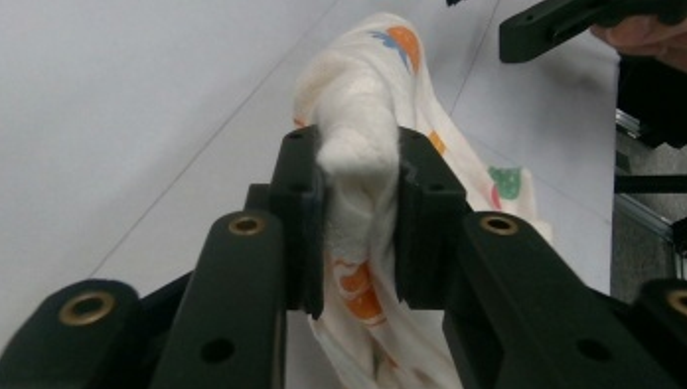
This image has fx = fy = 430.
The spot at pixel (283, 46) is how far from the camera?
22.7 centimetres.
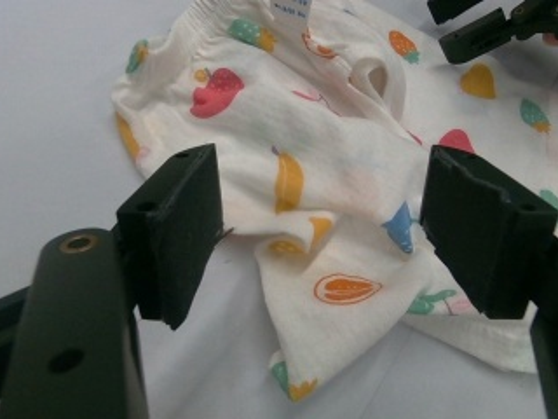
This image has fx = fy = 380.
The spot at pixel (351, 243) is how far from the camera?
18.3 centimetres.
